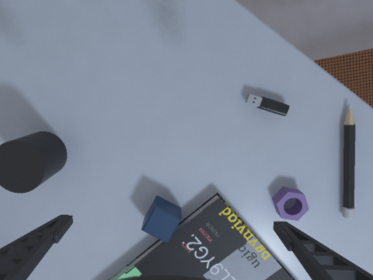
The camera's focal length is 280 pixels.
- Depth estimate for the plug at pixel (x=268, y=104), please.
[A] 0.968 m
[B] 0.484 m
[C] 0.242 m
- [C]
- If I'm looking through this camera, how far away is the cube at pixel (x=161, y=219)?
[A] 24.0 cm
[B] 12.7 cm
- [A]
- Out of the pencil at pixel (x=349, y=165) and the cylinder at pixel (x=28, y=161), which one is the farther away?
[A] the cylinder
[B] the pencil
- [B]
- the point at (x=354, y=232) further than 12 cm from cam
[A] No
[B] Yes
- [B]
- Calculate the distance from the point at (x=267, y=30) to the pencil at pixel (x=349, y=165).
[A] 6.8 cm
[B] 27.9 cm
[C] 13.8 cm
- [C]
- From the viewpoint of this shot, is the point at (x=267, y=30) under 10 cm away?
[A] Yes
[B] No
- [B]
